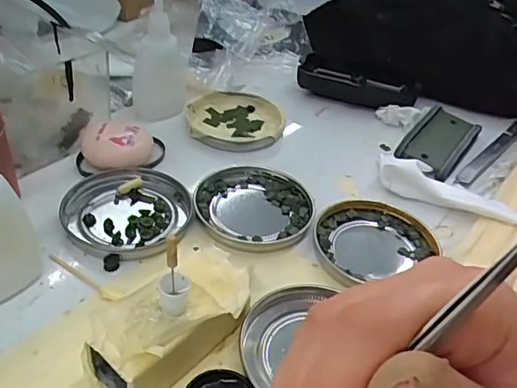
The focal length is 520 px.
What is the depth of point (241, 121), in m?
0.427
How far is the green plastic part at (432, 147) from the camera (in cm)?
42.7
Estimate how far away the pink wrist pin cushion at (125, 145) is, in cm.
37.0
